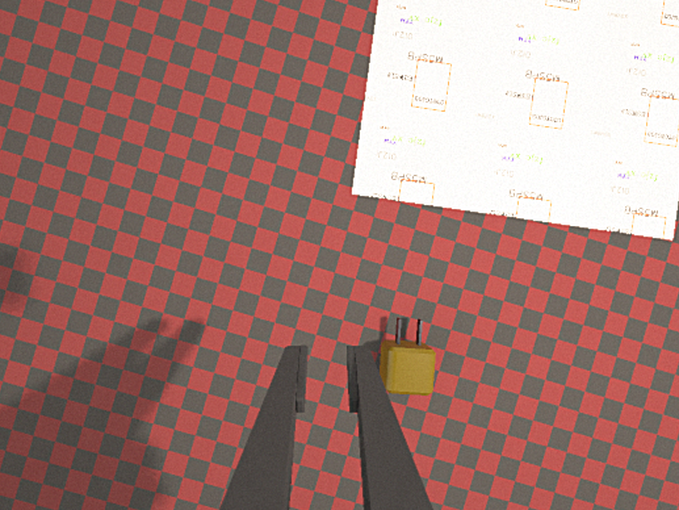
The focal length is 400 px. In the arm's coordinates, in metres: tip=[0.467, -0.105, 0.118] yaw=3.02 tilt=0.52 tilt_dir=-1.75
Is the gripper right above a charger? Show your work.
Charger: pixel (407, 364)
Where the gripper would land: (320, 306)
Gap right in the picture ≈ 0.049 m
Gap up in the picture ≈ -0.030 m
Picture right, in the arm's axes = (cos(yaw), sin(yaw)) = (cos(3.02), sin(3.02)) = (-0.993, 0.121)
Picture up, in the arm's axes = (-sin(yaw), cos(yaw)) = (-0.121, -0.993)
Move = gap right × picture right + gap up × picture up = 0.049 × (-0.993, 0.121) + (-0.030) × (-0.121, -0.993) = (-0.045, 0.036) m
Goal = tip + move = (0.467, -0.105) + (-0.045, 0.036) = (0.422, -0.069) m
Length of the move = √((-0.045)² + 0.036²) = 0.058 m
Lined up (within 0.02 m)? 0.058 ≥ 0.02, so no
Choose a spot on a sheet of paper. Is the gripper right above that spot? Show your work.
Sheet of paper: pixel (535, 86)
Where the gripper would land: (320, 306)
Gap right in the picture ≈ 0.136 m
Gap up in the picture ≈ 0.141 m
Picture right, in the arm's axes = (cos(yaw), sin(yaw)) = (cos(3.02), sin(3.02)) = (-0.993, 0.121)
Picture up, in the arm's axes = (-sin(yaw), cos(yaw)) = (-0.121, -0.993)
Move = gap right × picture right + gap up × picture up = 0.136 × (-0.993, 0.121) + 0.141 × (-0.121, -0.993) = (-0.152, -0.124) m
Goal = tip + move = (0.467, -0.105) + (-0.152, -0.124) = (0.315, -0.229) m
Length of the move = √((-0.152)² + (-0.124)²) = 0.196 m
Lined up (within 0.02 m)? 0.196 ≥ 0.02, so no
